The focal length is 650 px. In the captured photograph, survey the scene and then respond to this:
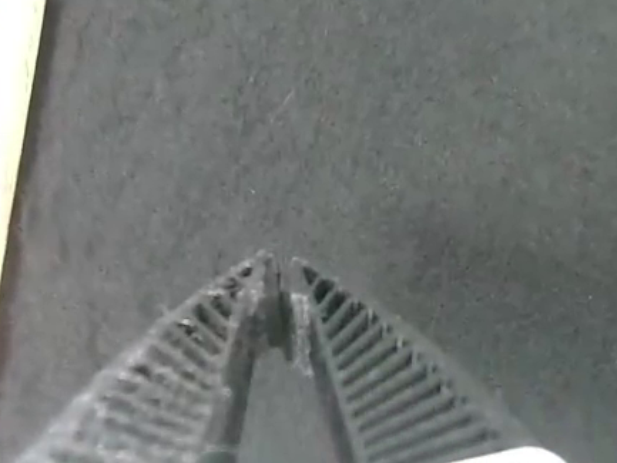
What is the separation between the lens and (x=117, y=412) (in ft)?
0.294

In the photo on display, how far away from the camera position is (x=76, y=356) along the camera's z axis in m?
0.179

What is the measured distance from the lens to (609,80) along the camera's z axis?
187mm

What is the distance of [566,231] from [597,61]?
0.052 meters

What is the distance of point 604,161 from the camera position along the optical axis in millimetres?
185

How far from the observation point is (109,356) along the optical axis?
7.04 inches

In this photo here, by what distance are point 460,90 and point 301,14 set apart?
0.052 m

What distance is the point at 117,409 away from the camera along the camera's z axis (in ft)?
0.295

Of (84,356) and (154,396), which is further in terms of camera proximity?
(84,356)

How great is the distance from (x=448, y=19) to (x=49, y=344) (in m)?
0.144

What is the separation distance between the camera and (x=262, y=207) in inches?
7.16

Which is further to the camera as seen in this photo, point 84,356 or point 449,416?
point 84,356

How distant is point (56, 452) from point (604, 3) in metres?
0.185

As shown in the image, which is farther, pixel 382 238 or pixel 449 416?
pixel 382 238

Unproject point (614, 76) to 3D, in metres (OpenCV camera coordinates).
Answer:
(0.091, -0.046, 0.187)

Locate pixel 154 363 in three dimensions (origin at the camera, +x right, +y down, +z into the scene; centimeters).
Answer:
(-2.3, 1.9, 9.8)

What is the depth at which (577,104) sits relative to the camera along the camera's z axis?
0.186m

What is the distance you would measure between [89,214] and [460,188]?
104mm

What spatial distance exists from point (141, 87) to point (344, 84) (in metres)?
0.057

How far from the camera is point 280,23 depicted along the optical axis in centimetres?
18.5

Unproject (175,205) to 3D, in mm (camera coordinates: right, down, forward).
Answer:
(-37, -7, 182)
